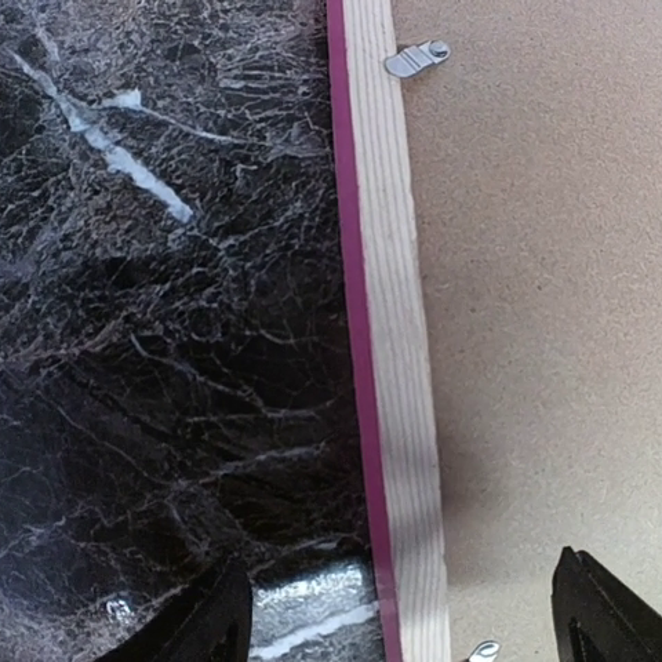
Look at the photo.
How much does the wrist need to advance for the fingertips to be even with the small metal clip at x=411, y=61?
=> ~90 mm.
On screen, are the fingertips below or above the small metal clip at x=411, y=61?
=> Below.
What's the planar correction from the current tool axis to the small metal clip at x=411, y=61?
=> Right 3 mm, then up 111 mm.
